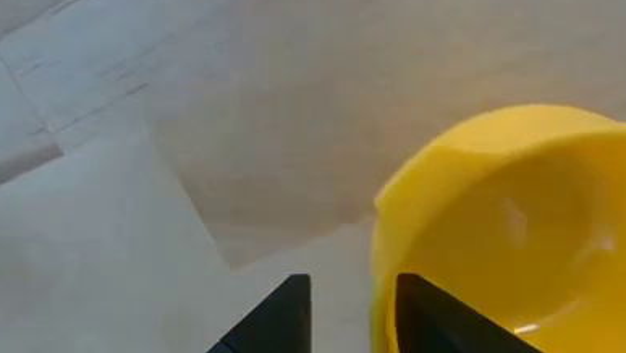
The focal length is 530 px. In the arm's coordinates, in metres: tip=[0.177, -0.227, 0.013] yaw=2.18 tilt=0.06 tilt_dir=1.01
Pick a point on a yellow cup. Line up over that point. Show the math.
Yellow cup: at (583, 269)
Going straight down, the gripper lands at: (347, 240)
Error right in the image ≈ 0.058 m
Error up in the image ≈ -0.005 m
Image right, in the arm's axes = (cos(yaw), sin(yaw)) = (cos(2.18), sin(2.18)) = (-0.572, 0.820)
Image up, in the arm's axes = (-sin(yaw), cos(yaw)) = (-0.820, -0.572)
Move = error right × image right + error up × image up = 0.058 × (-0.572, 0.820) + (-0.005) × (-0.820, -0.572) = (-0.029, 0.050) m
Target = tip + move = (0.177, -0.227) + (-0.029, 0.050) = (0.148, -0.177) m
Distance to move = √((-0.029)² + 0.050²) = 0.058 m
Lined up to begin with (within 0.02 m)? 0.058 ≥ 0.02, so no
